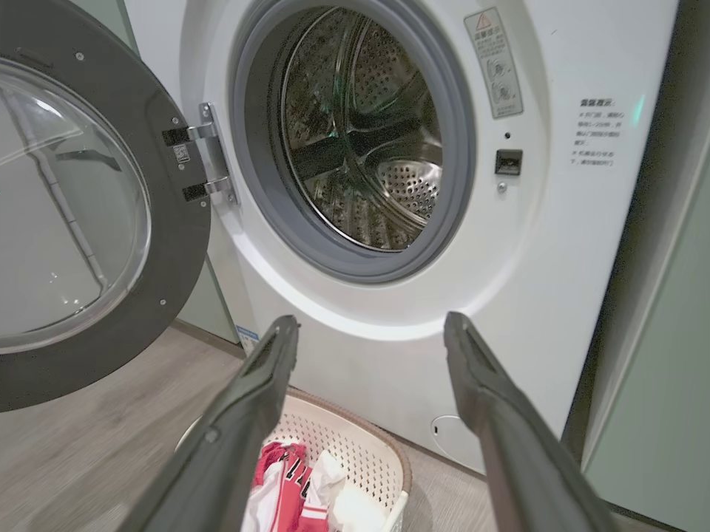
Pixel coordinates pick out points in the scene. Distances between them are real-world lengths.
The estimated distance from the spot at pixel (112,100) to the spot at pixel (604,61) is 0.474 meters.
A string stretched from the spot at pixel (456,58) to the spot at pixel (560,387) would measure 0.346 meters.
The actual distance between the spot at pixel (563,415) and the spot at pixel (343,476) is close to 0.338 meters.
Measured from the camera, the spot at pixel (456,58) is 0.305 meters away.
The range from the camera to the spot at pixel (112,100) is 0.402 meters.
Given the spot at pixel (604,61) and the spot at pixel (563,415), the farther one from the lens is the spot at pixel (563,415).
